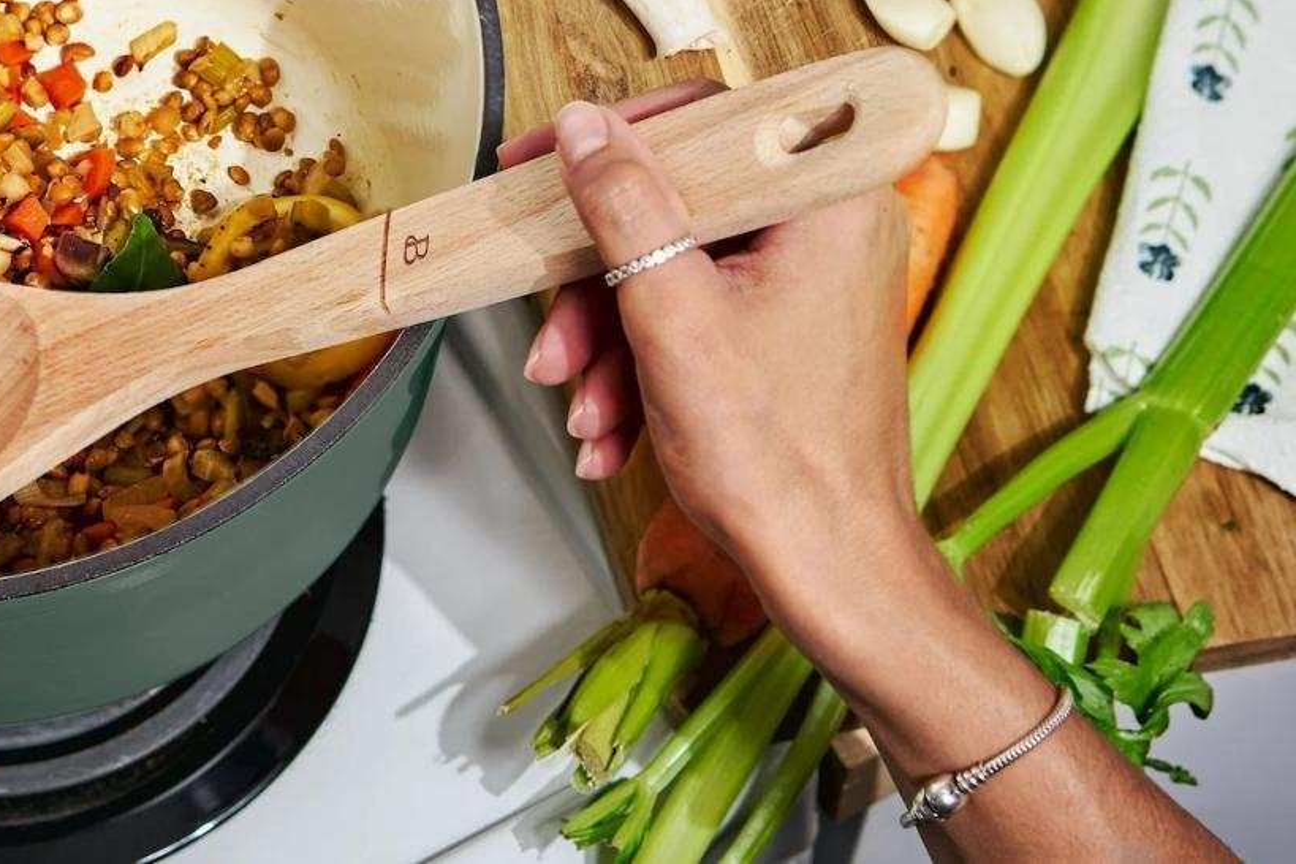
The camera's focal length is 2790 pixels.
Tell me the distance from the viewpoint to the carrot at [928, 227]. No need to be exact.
31 inches.
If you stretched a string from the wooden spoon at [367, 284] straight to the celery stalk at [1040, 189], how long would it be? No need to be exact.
10 inches.
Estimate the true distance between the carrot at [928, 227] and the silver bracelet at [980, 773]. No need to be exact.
7 inches.
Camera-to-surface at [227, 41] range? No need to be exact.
33 inches.
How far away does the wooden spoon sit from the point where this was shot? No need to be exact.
26 inches.
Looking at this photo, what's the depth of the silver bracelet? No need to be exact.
27 inches.
